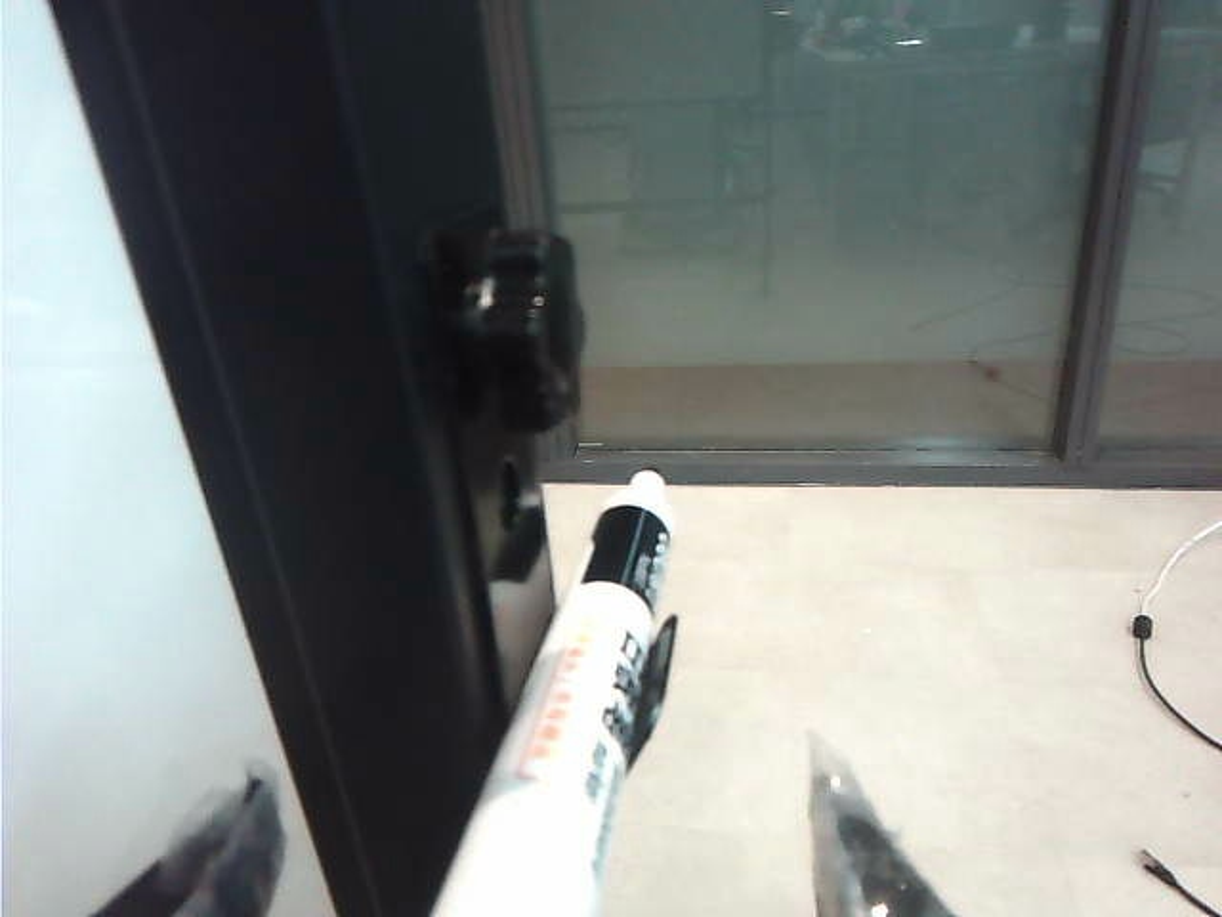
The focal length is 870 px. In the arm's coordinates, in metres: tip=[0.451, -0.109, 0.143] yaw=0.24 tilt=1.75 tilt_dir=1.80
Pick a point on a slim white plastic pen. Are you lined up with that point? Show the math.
Slim white plastic pen: at (575, 746)
Going straight down, the gripper lands at: (540, 793)
Offset right in the picture: about 0.003 m
Offset up in the picture: about 0.001 m
Picture right, in the arm's axes = (cos(yaw), sin(yaw)) = (cos(0.24), sin(0.24)) = (0.971, 0.238)
Picture up, in the arm's axes = (-sin(yaw), cos(yaw)) = (-0.238, 0.971)
Move = offset right * picture right + offset up * picture up = 0.003 * (0.971, 0.238) + 0.001 * (-0.238, 0.971) = (0.003, 0.002) m
Target = tip + move = (0.451, -0.109) + (0.003, 0.002) = (0.454, -0.107) m
Distance to move = sqrt(0.003^2 + 0.002^2) = 0.004 m
Lined up (within 0.02 m)? 0.004 < 0.02, so yes
